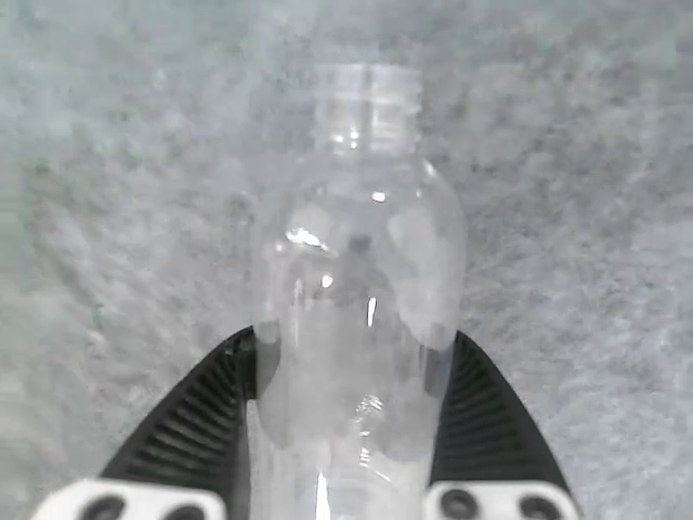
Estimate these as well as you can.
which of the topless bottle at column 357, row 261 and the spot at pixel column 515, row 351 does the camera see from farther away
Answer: In this photo, of the topless bottle at column 357, row 261 and the spot at pixel column 515, row 351, the more distant one is the spot at pixel column 515, row 351.
